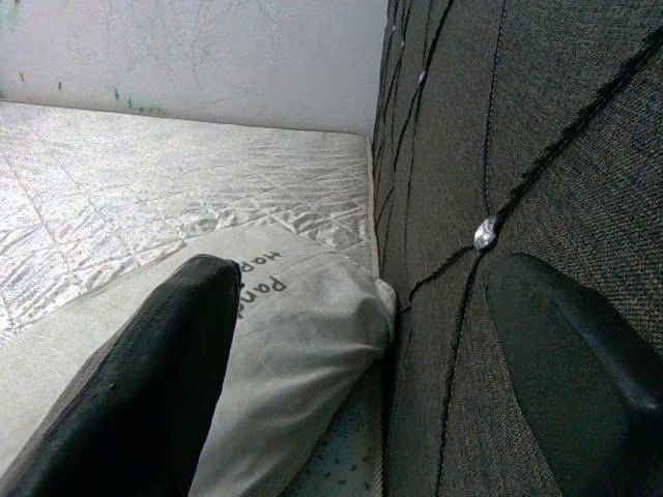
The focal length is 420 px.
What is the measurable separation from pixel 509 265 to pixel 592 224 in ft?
0.150

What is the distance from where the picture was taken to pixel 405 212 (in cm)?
47.4

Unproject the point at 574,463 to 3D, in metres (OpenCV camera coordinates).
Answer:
(0.040, 0.037, 0.071)

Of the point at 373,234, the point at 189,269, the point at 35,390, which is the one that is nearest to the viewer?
the point at 189,269

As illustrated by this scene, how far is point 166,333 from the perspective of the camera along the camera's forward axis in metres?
0.066

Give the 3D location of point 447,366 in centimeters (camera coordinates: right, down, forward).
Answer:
(6.8, 7.3, 25.4)

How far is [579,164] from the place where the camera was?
136 mm

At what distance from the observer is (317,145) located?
1181mm

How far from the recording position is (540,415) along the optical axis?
8.2 centimetres

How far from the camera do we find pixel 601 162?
12.5 cm

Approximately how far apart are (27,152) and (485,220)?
3.881ft

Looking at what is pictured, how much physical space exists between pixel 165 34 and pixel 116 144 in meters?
0.360

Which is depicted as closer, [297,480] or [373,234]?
[297,480]

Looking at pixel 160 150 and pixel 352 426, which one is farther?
pixel 160 150

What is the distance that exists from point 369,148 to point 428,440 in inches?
38.51

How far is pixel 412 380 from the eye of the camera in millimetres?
349

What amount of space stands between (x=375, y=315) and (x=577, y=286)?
0.387m

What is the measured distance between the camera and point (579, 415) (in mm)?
69

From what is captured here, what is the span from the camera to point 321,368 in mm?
399

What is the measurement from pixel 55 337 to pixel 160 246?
395 millimetres

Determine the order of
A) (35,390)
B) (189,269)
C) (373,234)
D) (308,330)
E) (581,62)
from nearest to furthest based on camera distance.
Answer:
(189,269)
(581,62)
(35,390)
(308,330)
(373,234)

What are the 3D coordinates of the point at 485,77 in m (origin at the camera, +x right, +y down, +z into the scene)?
(0.088, -0.097, 0.244)

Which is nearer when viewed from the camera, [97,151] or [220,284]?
[220,284]
